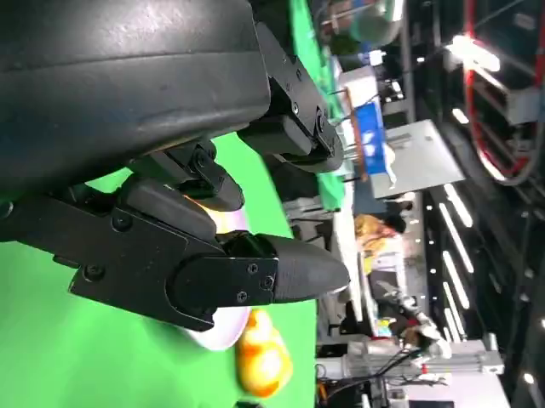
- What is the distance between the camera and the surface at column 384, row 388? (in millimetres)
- 2779mm.
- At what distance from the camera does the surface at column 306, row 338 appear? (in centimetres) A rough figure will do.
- 72cm.
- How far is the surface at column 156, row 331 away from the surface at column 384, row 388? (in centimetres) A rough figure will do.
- 305cm.
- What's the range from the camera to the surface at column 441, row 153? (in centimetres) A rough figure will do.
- 149cm.
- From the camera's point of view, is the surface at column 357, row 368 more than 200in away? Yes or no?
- No.
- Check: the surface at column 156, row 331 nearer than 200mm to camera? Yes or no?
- No.
